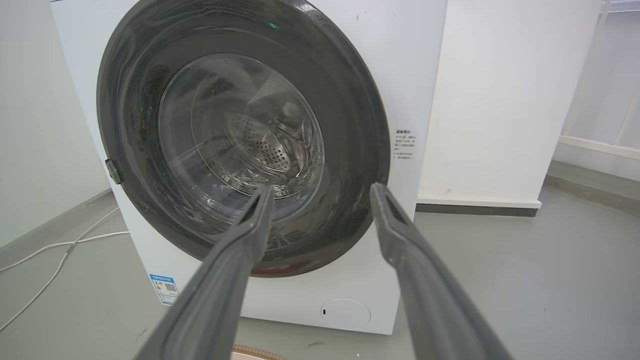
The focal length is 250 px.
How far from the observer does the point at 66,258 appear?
91.0 cm

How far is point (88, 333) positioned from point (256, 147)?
70.9 cm

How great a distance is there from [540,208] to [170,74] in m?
1.448

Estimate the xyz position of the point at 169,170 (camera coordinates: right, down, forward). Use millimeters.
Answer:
(-285, -15, 476)

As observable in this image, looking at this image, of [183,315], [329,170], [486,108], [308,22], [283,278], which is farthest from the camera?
[486,108]

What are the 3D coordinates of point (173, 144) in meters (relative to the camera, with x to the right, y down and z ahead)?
(-0.272, -0.064, 0.466)

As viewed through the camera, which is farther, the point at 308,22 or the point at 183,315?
the point at 308,22

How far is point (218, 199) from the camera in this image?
20.38 inches

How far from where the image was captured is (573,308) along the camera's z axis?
631mm

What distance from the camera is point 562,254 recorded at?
0.810m

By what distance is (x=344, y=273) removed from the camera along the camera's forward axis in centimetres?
52.1

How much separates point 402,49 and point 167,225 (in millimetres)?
525

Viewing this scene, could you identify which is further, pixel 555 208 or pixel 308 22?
pixel 555 208

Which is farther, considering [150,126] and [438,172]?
[438,172]

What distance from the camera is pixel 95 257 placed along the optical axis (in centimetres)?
91.8

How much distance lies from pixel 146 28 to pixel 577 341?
3.588 feet

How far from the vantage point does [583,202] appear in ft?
3.562

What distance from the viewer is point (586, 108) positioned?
113.6cm

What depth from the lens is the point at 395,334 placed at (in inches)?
24.01

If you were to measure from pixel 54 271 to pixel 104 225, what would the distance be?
290mm

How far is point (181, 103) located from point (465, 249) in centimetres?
97.1

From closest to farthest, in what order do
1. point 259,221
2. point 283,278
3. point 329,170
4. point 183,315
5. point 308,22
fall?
1. point 183,315
2. point 259,221
3. point 308,22
4. point 329,170
5. point 283,278

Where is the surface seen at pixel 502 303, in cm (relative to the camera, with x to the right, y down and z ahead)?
(51.9, 35.1, 66.8)
